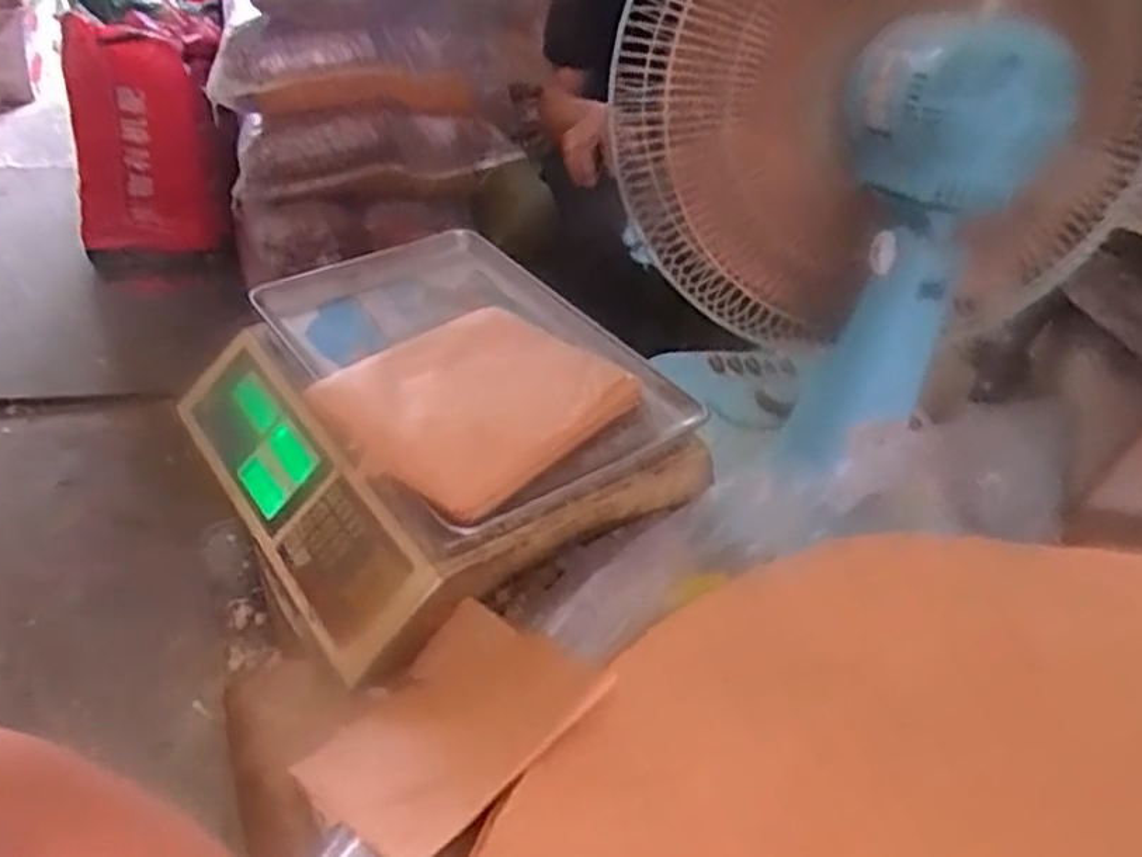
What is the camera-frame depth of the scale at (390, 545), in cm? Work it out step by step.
Edge pixels: (287, 627), (688, 396)
Real size parallel to the image plane ≈ 37.6 cm
Size in pixels = √((688 - 287)² + (627 - 396)²) = 463 px
Focal length ≈ 910 px
Depth = focal length · real size / size in pixels = 910 · 37.6 / 463 = 73.9 cm
